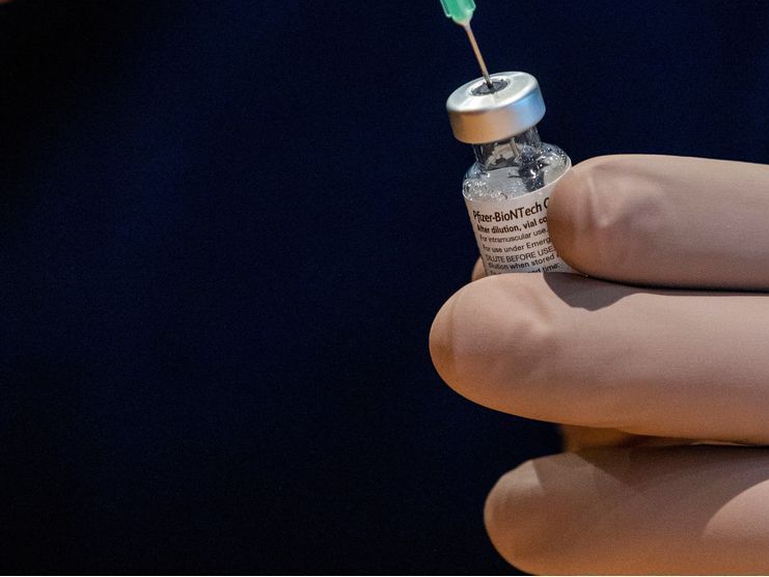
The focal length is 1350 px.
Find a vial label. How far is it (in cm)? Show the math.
Location: (516, 234)
Endpoints: (467, 198), (571, 271)
Size in the image = √((571 - 467)² + (271 - 198)²) = 127 px
Actual size ≈ 1.8 cm
Distance = focal length · actual size / size in the image = 1350 · 1.8 / 127 = 19.1 cm
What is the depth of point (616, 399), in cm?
18.4
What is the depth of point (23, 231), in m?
0.253
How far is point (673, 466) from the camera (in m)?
0.192
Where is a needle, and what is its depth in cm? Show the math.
Location: (477, 54)
Endpoints: (465, 23), (492, 91)
Size in the image = √((492 - 465)² + (91 - 23)²) = 73 px
Actual size ≈ 1.0 cm
Distance = focal length · actual size / size in the image = 1350 · 1.0 / 73 = 18.5 cm
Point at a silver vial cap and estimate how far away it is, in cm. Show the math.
Location: (495, 108)
Endpoints: (450, 121), (540, 93)
Size in the image = √((540 - 450)² + (121 - 93)²) = 94 px
Actual size ≈ 1.3 cm
Distance = focal length · actual size / size in the image = 1350 · 1.3 / 94 = 18.7 cm
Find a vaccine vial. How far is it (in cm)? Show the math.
Location: (507, 171)
Endpoints: (495, 74), (524, 271)
Size in the image = √((524 - 495)² + (271 - 74)²) = 199 px
Actual size ≈ 2.8 cm
Distance = focal length · actual size / size in the image = 1350 · 2.8 / 199 = 19.0 cm
